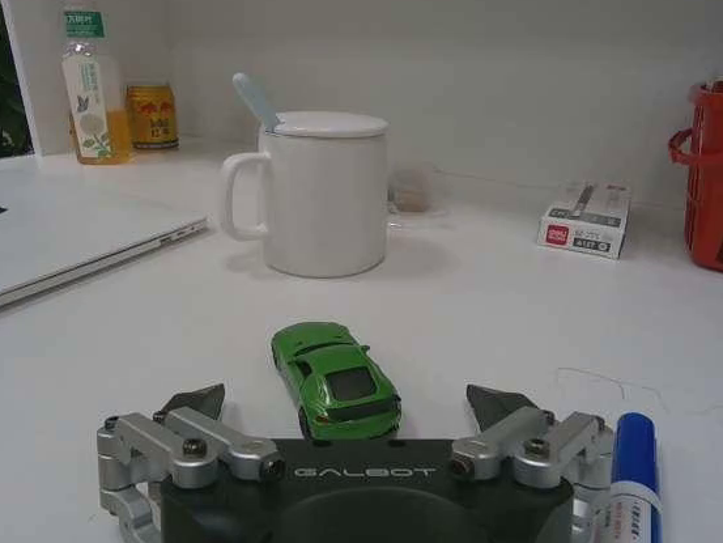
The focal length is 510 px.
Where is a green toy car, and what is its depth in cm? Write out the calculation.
Pixel: (347, 398)
Edge pixels: (294, 398), (375, 365)
Size in the image = sqrt((375 - 294)**2 + (398 - 365)**2) = 87 px
Physical size ~ 3.4 cm
Depth = focal length * physical size / size in the image = 510 * 3.4 / 87 = 19.9 cm
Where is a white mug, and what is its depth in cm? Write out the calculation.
Pixel: (320, 162)
Edge pixels: (220, 191), (386, 196)
Size in the image = sqrt((386 - 220)**2 + (196 - 191)**2) = 166 px
Physical size ~ 10.8 cm
Depth = focal length * physical size / size in the image = 510 * 10.8 / 166 = 33.2 cm
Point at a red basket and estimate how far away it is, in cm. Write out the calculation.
Pixel: (715, 198)
Edge pixels: (707, 89), (707, 266)
Size in the image = 266 - 89 = 177 px
Physical size ~ 11.8 cm
Depth = focal length * physical size / size in the image = 510 * 11.8 / 177 = 34.0 cm
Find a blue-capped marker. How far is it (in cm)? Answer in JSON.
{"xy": [629, 527], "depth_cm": 14.6}
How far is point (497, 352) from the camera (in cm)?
25.9
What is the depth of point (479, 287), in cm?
32.8
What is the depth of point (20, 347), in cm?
25.4
